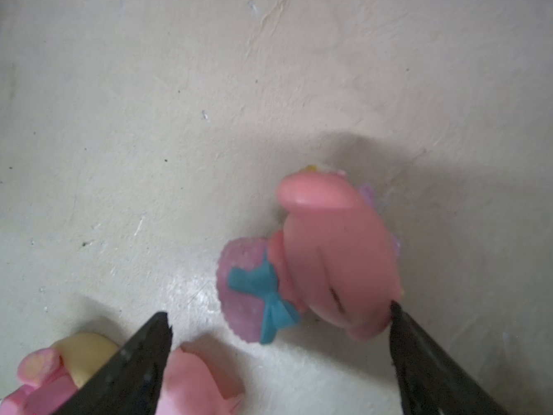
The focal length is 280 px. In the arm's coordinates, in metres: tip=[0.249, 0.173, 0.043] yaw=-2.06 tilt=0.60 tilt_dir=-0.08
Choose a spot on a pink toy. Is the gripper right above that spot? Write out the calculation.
Pink toy: at (324, 266)
Going straight down, the gripper lands at: (278, 330)
Gap right in the image: about 0.016 m
Gap up in the image: about 0.022 m
Image right, in the arm's axes = (cos(yaw), sin(yaw)) = (cos(-2.06), sin(-2.06)) = (-0.470, -0.883)
Image up, in the arm's axes = (-sin(yaw), cos(yaw)) = (0.883, -0.470)
Move = gap right * image right + gap up * image up = 0.016 * (-0.470, -0.883) + 0.022 * (0.883, -0.470) = (0.012, -0.024) m
Goal = tip + move = (0.249, 0.173) + (0.012, -0.024) = (0.261, 0.149) m
Length of the move = sqrt(0.012^2 + (-0.024)^2) = 0.027 m
Lined up (within 0.02 m)? 0.027 >= 0.02, so no
